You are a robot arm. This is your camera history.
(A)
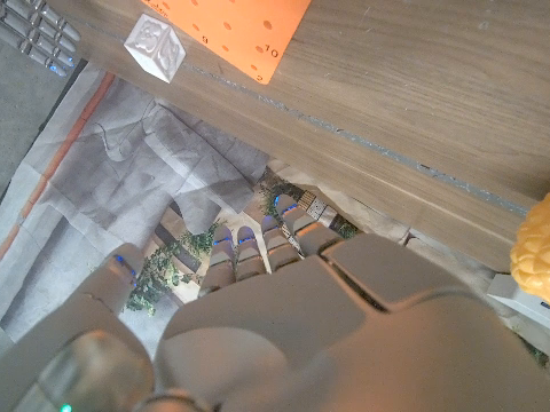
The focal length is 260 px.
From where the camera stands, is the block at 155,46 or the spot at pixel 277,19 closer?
spot at pixel 277,19
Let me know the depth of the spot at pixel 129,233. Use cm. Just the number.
68.9
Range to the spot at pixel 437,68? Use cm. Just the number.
21.1
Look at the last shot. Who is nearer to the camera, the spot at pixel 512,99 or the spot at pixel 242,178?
spot at pixel 512,99
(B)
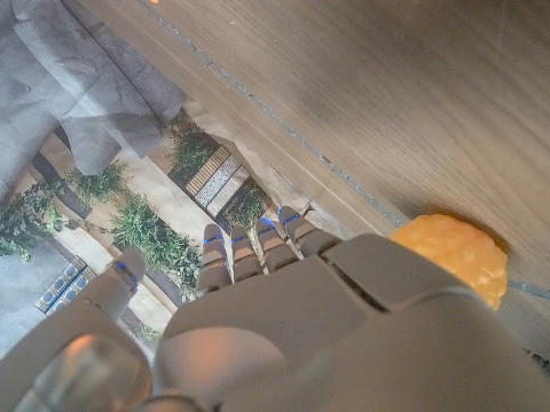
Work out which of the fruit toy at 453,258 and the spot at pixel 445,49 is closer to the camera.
spot at pixel 445,49
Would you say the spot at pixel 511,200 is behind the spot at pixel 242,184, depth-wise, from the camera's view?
No
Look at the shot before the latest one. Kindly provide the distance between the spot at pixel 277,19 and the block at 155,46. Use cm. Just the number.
20.5
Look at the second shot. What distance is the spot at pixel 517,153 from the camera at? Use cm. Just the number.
13.9
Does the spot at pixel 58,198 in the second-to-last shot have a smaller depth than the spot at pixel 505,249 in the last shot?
No
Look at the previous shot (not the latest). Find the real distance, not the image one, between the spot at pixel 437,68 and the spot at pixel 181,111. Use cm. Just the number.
66.2
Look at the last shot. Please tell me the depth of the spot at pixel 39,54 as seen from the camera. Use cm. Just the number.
48.2
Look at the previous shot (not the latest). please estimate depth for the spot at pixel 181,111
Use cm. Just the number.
72.0
